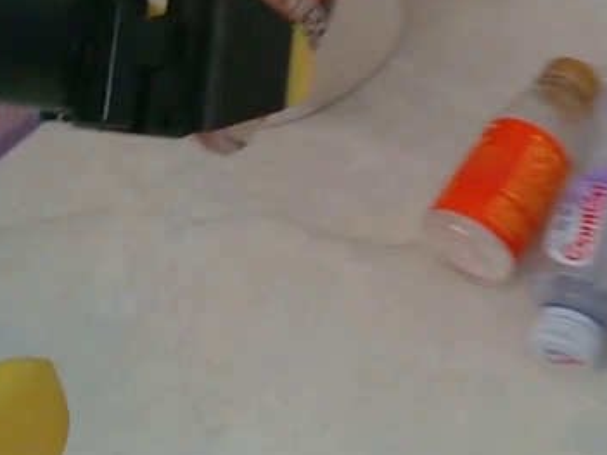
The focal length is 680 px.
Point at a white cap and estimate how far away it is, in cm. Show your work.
Position in the image: (566, 336)
Edges: (532, 331), (604, 343)
Span in pixels = sqrt((604 - 532)^2 + (343 - 331)^2) = 73 px
Actual span ≈ 3.3 cm
Depth = focal length * actual span / span in pixels = 680 * 3.3 / 73 = 30.7 cm
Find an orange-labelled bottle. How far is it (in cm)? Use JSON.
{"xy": [497, 201], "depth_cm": 36.2}
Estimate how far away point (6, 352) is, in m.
0.48
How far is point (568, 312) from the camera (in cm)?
32.1
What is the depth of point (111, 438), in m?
0.40
